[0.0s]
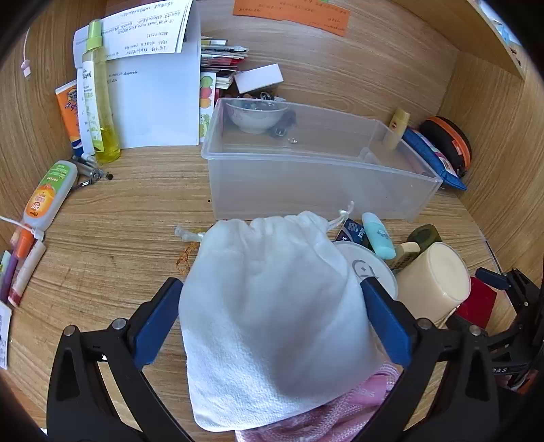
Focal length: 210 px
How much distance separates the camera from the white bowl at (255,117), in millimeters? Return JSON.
{"answer_mm": 267}
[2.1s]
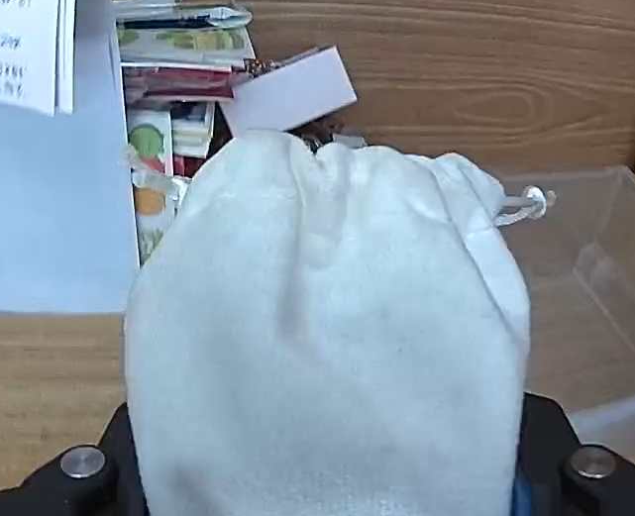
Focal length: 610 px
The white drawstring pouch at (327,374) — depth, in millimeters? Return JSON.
{"answer_mm": 84}
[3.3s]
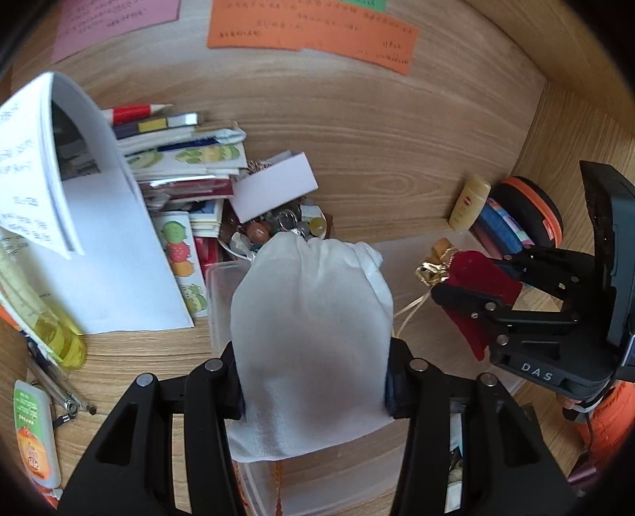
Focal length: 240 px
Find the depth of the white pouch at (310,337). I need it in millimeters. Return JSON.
{"answer_mm": 83}
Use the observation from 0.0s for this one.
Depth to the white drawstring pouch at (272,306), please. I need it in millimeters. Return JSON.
{"answer_mm": 88}
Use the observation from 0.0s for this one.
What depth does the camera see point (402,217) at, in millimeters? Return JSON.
{"answer_mm": 231}
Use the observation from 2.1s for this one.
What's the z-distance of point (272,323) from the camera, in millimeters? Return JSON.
{"answer_mm": 85}
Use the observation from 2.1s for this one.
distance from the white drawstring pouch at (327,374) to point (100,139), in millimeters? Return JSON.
{"answer_mm": 210}
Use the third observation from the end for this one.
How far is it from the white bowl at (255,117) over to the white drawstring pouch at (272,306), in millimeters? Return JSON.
{"answer_mm": 255}
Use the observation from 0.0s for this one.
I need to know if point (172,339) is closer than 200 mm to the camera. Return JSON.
{"answer": true}
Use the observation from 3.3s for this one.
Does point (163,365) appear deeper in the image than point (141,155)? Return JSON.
{"answer": true}
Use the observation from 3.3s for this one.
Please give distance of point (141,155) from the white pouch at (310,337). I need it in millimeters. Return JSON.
{"answer_mm": 154}
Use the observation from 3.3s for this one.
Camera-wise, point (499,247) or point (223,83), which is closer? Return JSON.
{"answer": "point (223,83)"}
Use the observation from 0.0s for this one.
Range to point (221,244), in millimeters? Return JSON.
{"answer_mm": 110}
